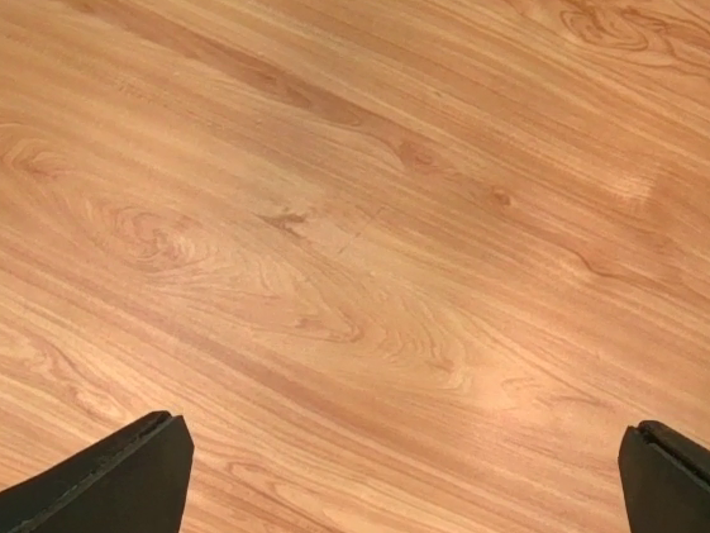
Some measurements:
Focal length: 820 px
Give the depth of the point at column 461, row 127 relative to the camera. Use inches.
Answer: 16.8 in
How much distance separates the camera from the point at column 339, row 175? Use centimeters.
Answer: 43.1 cm
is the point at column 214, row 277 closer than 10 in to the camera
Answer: no
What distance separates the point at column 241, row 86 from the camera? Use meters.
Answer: 0.437 m
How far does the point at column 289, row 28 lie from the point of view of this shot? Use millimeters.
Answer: 436 mm
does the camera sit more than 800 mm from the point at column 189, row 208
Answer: no
